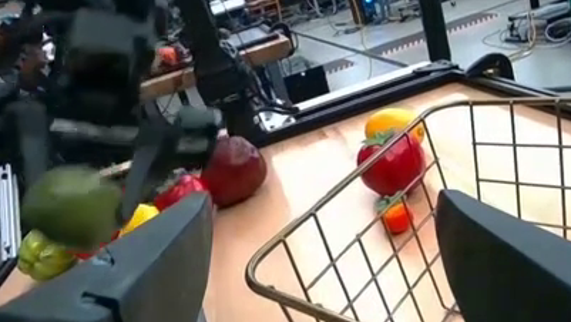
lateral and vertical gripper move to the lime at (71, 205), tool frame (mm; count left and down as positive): (+138, +82)
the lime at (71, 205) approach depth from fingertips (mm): 149
